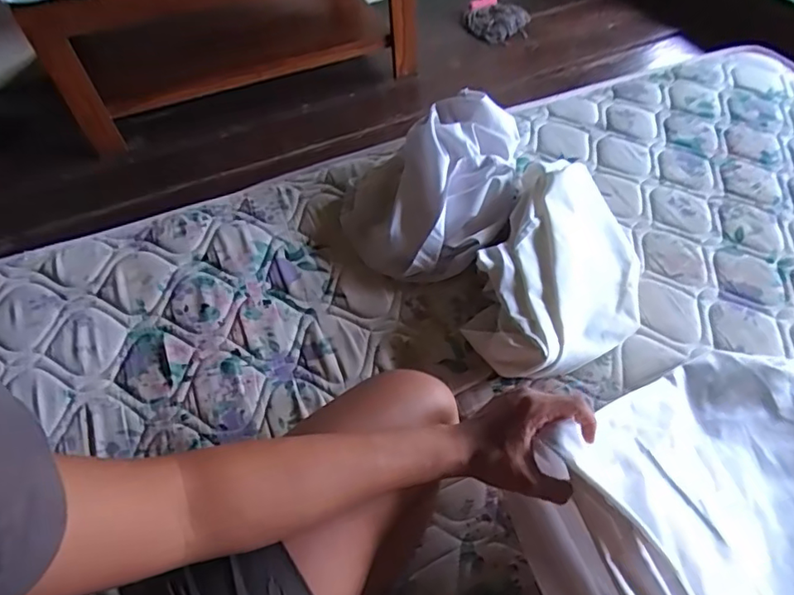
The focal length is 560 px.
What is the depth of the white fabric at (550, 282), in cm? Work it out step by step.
Edge pixels: (554, 162), (552, 375)
Real size ≈ 30.4 cm
Size in pixels = √((554 − 552)² + (375 − 162)²) = 213 px
Distance from the camera = focal length × real size / size in pixels = 560 × 30.4 / 213 = 79.9 cm
